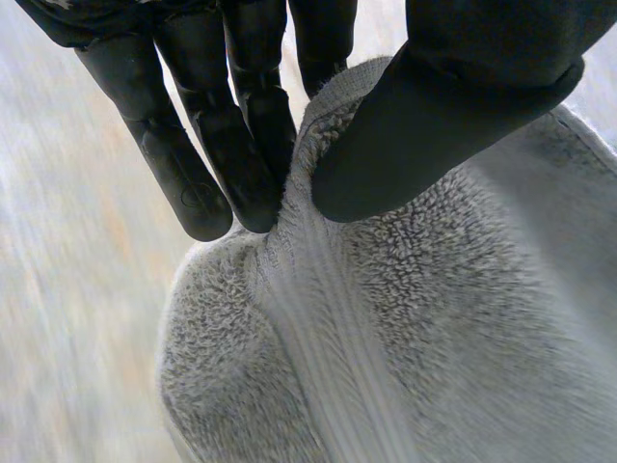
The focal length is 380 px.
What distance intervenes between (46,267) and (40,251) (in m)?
0.025

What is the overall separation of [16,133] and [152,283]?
29.6 cm

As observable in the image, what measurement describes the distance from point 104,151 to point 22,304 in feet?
0.776

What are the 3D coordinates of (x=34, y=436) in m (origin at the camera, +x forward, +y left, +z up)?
(0.476, 0.349, -0.256)

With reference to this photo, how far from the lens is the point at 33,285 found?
0.507m

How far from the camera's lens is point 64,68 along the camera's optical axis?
57.3 cm

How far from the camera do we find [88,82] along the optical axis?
22.65 inches

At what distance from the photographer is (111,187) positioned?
0.547 metres

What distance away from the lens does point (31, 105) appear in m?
0.554

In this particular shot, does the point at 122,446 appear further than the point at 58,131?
No

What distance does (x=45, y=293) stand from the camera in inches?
19.96

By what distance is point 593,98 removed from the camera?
627 millimetres

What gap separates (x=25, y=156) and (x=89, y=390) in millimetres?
341

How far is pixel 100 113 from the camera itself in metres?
0.567

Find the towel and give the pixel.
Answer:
[405,328]

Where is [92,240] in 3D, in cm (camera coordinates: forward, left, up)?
(52.9, 30.6, -0.8)
